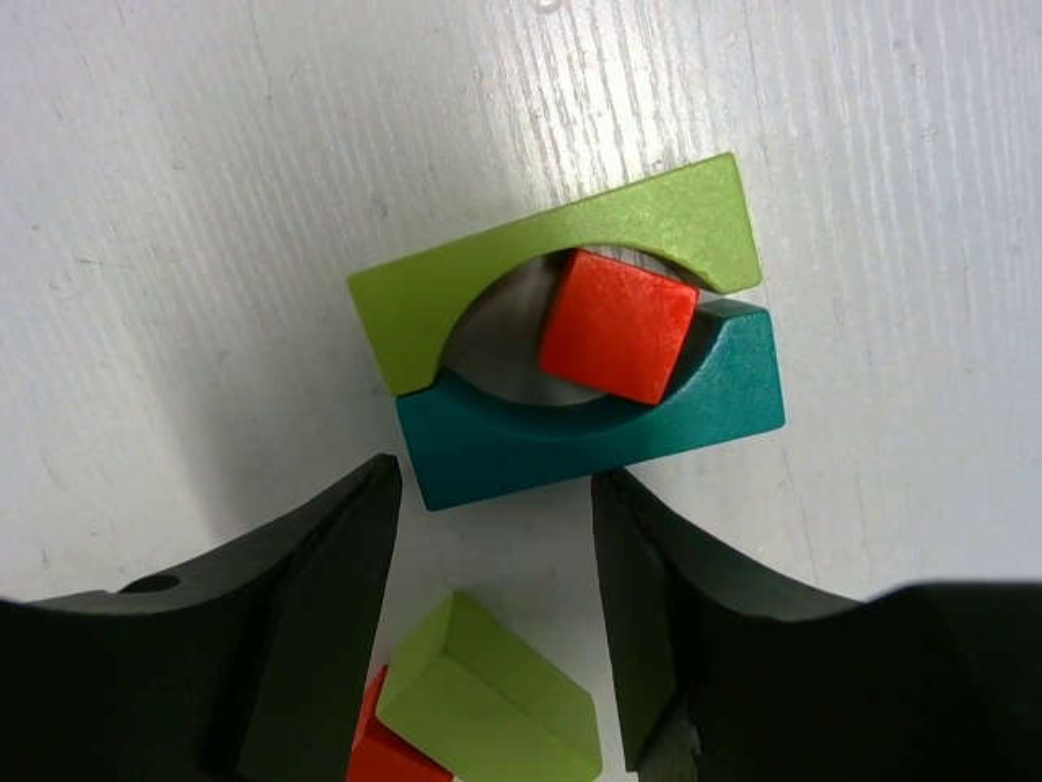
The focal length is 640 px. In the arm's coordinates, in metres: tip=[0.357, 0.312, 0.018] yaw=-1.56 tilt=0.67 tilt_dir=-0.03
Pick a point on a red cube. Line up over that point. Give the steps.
Red cube: at (619, 326)
Going straight down, the gripper lands at: (494, 471)
Offset right in the image ~ 0.023 m
Offset up in the image ~ 0.036 m
Image right, in the arm's axes = (cos(yaw), sin(yaw)) = (cos(-1.56), sin(-1.56)) = (0.011, -1.000)
Image up, in the arm's axes = (-sin(yaw), cos(yaw)) = (1.000, 0.011)
Move = offset right * image right + offset up * image up = 0.023 * (0.011, -1.000) + 0.036 * (1.000, 0.011) = (0.036, -0.023) m
Goal = tip + move = (0.357, 0.312) + (0.036, -0.023) = (0.393, 0.289) m
Distance to move = sqrt(0.036**2 + (-0.023)**2) = 0.043 m
Lined up before moving (within 0.02 m)? 0.043 >= 0.02, so no
